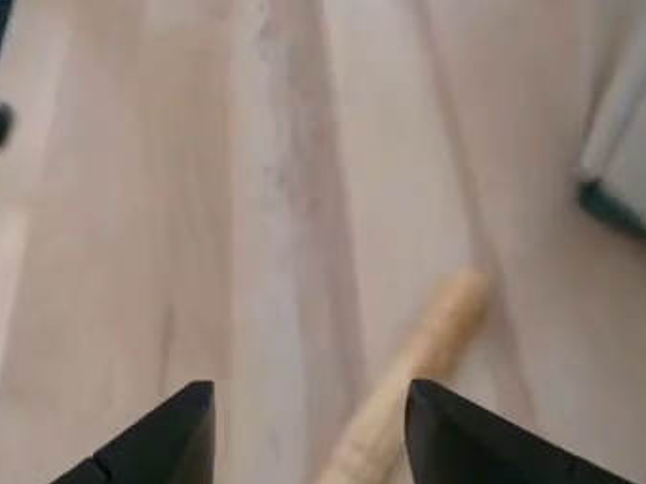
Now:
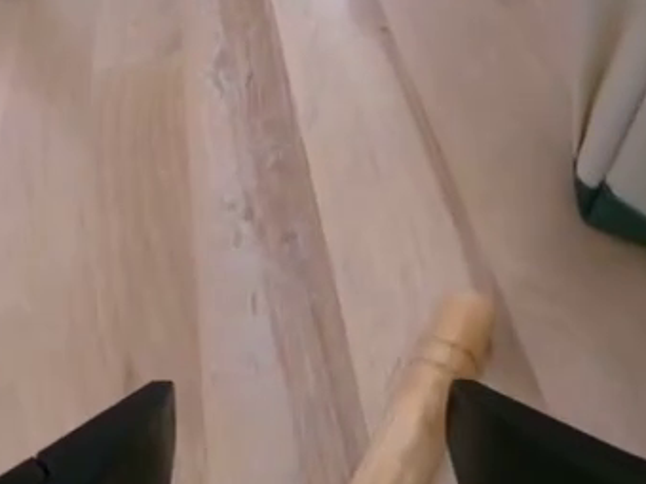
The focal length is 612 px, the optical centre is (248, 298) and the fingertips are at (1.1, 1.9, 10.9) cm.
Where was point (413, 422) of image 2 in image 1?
[405, 379]
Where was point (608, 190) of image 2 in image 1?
[603, 185]
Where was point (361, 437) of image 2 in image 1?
[362, 385]
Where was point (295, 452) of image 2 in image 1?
[304, 394]
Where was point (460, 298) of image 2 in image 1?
[459, 276]
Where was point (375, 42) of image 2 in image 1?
[411, 17]
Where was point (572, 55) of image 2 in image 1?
[582, 59]
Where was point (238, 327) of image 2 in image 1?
[265, 282]
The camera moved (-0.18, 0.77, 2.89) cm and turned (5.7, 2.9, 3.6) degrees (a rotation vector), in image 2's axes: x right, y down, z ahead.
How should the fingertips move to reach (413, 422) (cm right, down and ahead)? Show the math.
In image 1: (405, 379)
Lens distortion: small
Corrected for the turn = (405, 379) rotated by (-5.7, -2.9, -3.6) degrees = (382, 431)
Shift in x = 382 - 413 = -31 px
Pixels from centre = 382 - 248 = 134 px
Depth = (focal length * move right - pixels from centre * move ahead) / shift = (612 * (-0.18) - 134 * 2.89) / (-31) = (-110.16 - 387.26) / (-31) = -497.42 / (-31) = 16.0 cm
Right of the camera = (x - centre x) * depth / focal length = (413 - 248) * 16.0 / 612 = 4.3 cm
Down from the camera = (y - centre y) * depth / focal length = (422 - 298) * 16.0 / 612 = 3.2 cm
From the fingertips = (right, down, depth) - fingertips = (4.3, 3.2, 16.0) - (1.1, 1.9, 10.9) = (3.2, 1.3, 5.1) cm
Would closing now pinch that exact spot? no
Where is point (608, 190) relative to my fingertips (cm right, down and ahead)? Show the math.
In image 1: (603, 185)
Lens distortion: small
Corrected for the turn = (603, 185) rotated by (-5.7, -2.9, -3.6) degrees = (552, 229)
Shift in x = 552 - 608 = -56 px
Pixels from centre = 552 - 248 = 304 px
Depth = (focal length * move right - pixels from centre * move ahead) / shift = (612 * (-0.18) - 304 * 2.89) / (-56) = (-110.16 - 878.56) / (-56) = -988.72 / (-56) = 17.7 cm
Right of the camera = (x - centre x) * depth / focal length = (608 - 248) * 17.7 / 612 = 10.4 cm
Down from the camera = (y - centre y) * depth / focal length = (190 - 298) * 17.7 / 612 = -3.1 cm
From the fingertips = (right, down, depth) - fingertips = (10.4, -3.1, 17.7) - (1.1, 1.9, 10.9) = (9.3, -5.0, 6.8) cm
Would closing now pinch that exact spot? no
